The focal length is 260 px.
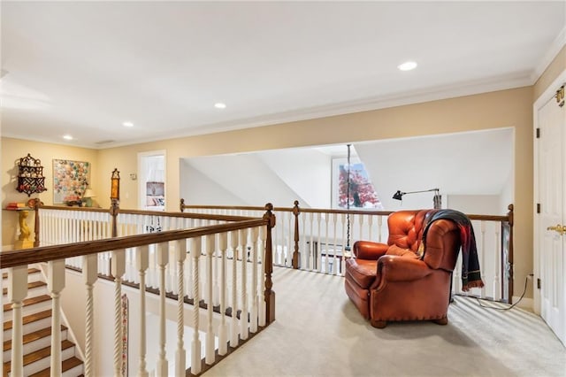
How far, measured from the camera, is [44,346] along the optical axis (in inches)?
134

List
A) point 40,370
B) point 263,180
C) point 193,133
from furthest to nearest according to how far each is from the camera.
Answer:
point 263,180, point 193,133, point 40,370

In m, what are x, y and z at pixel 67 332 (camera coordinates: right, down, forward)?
(-3.06, 2.04, 3.75)

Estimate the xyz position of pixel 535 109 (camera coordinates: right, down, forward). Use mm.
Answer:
(2535, -795, 2650)

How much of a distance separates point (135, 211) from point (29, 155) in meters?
4.38

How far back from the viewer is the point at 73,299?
3.75 m

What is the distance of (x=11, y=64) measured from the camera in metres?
2.57

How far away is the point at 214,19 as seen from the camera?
1943 millimetres

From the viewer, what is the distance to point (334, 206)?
6984 millimetres

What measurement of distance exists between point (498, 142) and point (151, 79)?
4401mm

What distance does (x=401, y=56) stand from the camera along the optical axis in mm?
2434

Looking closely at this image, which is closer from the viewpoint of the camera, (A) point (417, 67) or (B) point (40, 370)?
(A) point (417, 67)

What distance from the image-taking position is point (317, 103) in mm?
3729

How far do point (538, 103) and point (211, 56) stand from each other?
10.5 ft

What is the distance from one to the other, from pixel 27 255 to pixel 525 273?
155 inches

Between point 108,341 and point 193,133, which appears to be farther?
point 193,133

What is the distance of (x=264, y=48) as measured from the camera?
2.31m

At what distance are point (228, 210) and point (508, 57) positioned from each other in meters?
4.16

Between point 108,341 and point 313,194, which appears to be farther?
point 313,194

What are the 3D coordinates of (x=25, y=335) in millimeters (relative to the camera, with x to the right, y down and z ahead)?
(-3346, 1911, 3426)

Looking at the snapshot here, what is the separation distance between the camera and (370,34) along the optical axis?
2.11 m

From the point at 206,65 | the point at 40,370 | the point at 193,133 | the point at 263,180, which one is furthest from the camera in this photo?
the point at 263,180

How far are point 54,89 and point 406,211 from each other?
176 inches
